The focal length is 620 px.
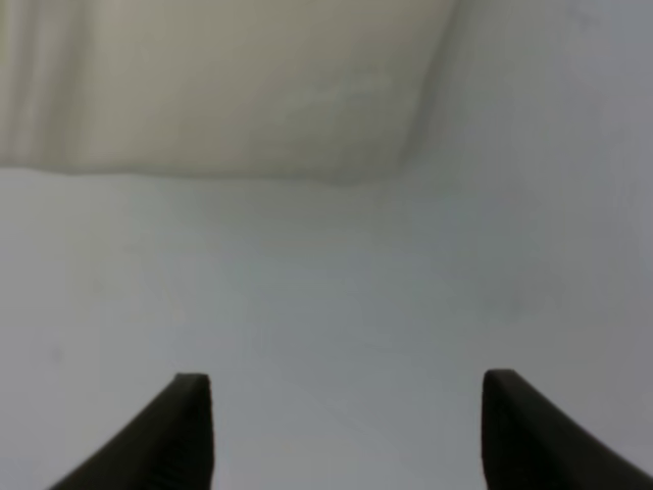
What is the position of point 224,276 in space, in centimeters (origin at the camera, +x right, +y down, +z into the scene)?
(-3.5, 1.0, 20.7)

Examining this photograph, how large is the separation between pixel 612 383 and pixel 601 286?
0.04 m

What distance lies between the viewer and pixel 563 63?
196mm

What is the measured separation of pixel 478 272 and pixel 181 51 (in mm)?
119

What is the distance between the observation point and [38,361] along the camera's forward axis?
0.21 m

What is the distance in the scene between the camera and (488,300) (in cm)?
21.8

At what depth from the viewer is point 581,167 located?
20.7 cm

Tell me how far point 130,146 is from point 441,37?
0.330 feet

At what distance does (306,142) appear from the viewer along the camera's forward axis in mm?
196

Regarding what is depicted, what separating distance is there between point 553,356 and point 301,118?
125mm

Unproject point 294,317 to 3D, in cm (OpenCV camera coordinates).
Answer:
(-1.2, 2.5, 21.4)

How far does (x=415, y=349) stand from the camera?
22.1 cm

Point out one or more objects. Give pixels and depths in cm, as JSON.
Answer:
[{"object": "cream towel", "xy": [224, 81], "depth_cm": 18.8}]

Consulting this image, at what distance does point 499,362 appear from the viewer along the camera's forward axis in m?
0.23

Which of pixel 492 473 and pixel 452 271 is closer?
pixel 492 473

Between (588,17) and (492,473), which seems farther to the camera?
(588,17)

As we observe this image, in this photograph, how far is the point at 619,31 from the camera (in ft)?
0.64
